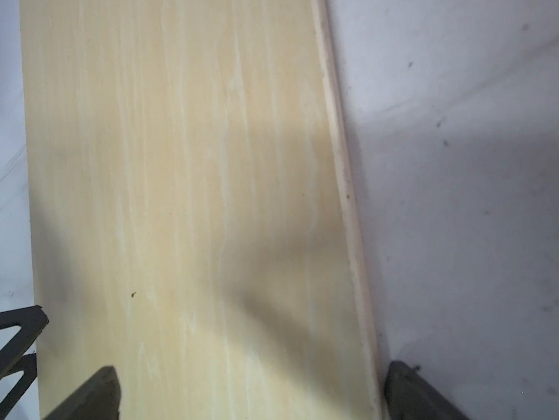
For the arm to point straight at the large pale wooden board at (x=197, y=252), its up/down shift in the gripper's own frame is 0.8 cm up.
The arm's lateral step to align the jaws with the large pale wooden board is 2.8 cm left.
The large pale wooden board lies ahead of the gripper tips, along the gripper axis, by 6.2 cm.
